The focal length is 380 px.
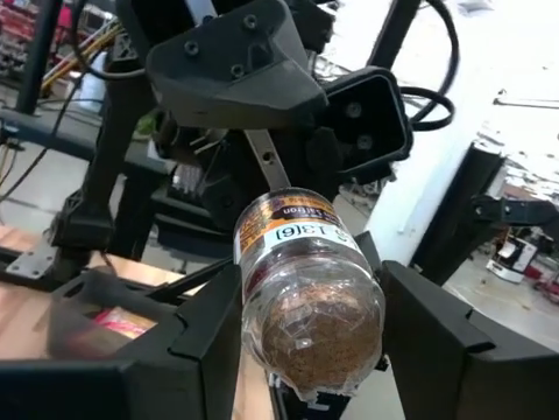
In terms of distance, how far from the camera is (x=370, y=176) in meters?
0.21

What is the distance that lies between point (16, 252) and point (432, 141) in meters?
4.42

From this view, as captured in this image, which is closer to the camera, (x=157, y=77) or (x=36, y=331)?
(x=157, y=77)

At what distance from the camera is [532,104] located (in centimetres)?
420.4

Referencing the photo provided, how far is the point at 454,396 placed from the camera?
65 millimetres

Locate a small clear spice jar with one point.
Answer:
[308, 289]

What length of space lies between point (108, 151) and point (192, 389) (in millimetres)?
543

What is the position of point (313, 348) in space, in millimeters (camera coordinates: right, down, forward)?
(8, 31, 86)

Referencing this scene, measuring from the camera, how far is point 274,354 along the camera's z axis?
88mm

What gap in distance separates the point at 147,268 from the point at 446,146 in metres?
4.25

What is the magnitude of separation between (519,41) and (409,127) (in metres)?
4.90

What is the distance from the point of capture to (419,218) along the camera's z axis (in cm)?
469.4

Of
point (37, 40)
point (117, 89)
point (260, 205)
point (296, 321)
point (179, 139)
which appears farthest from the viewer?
point (37, 40)

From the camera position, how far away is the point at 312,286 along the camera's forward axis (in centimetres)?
8.7

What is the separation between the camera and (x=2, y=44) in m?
4.62

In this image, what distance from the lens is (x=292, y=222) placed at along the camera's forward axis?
0.11m

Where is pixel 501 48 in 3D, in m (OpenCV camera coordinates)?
(2.392, -1.739, 4.082)

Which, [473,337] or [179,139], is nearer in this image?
[473,337]
